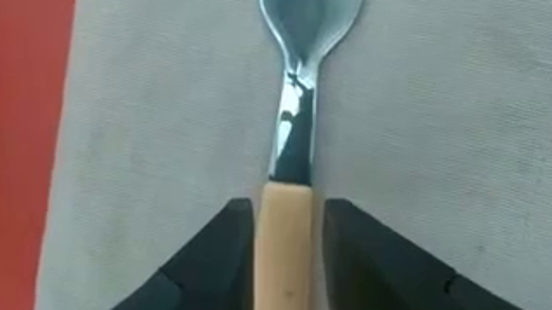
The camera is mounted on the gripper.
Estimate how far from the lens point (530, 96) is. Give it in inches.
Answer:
4.4
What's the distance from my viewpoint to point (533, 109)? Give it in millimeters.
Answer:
111
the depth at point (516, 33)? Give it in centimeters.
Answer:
11.1
